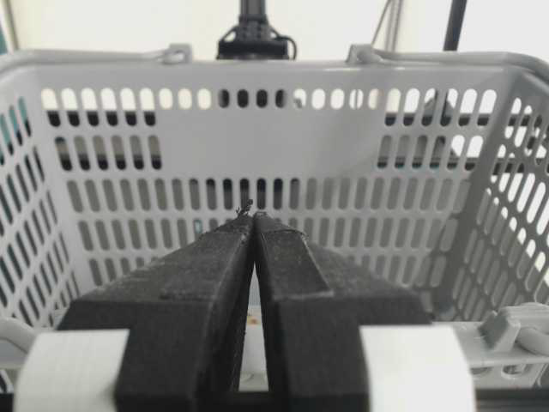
Who is nearer to the camera, the spot at pixel <333, 50> or the spot at pixel <211, 68>?
The spot at pixel <211, 68> is nearer.
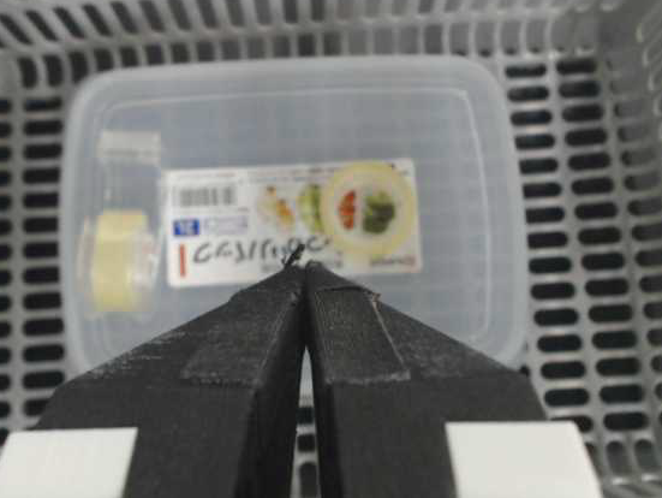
Who is nearer to the camera, the spot at pixel <162, 149> or the spot at pixel <1, 31>?
The spot at pixel <162, 149> is nearer.
